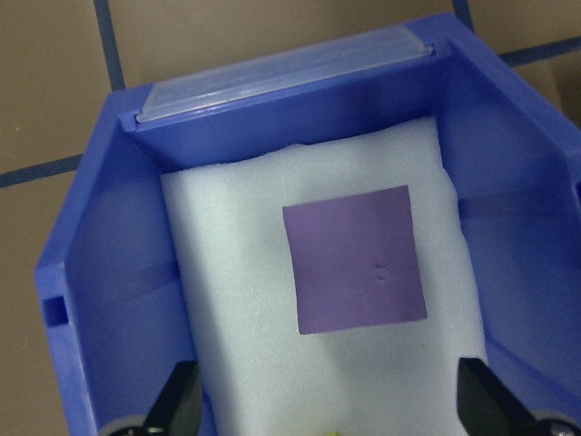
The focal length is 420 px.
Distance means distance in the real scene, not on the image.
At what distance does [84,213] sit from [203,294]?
10.1 cm

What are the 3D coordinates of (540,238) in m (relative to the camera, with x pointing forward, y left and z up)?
(0.166, -0.098, -0.008)

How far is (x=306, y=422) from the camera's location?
0.25 metres

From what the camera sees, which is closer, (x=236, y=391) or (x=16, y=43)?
(x=236, y=391)

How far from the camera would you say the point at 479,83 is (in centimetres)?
18.9

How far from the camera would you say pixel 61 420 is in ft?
0.95

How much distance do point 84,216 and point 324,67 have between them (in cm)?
13.6

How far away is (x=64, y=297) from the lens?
5.87 inches

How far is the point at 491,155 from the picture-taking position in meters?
0.19

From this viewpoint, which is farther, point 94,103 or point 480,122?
point 94,103

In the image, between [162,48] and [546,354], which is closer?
[546,354]

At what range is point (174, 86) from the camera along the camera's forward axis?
0.770ft

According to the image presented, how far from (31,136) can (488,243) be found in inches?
11.87

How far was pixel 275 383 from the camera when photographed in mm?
251

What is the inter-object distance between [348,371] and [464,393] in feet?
0.40

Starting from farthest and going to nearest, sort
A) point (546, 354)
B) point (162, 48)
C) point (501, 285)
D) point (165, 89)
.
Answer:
point (162, 48) > point (165, 89) > point (501, 285) > point (546, 354)

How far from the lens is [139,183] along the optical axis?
0.23m

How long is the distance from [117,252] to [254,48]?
6.70 inches

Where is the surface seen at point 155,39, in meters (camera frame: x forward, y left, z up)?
(0.289, 0.095, 0.123)

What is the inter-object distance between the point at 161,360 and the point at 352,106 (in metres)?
0.17

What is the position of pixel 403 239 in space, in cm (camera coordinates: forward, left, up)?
(18.9, -4.9, -0.9)

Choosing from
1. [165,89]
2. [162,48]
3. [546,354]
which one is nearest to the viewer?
[546,354]

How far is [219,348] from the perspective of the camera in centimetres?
25.3
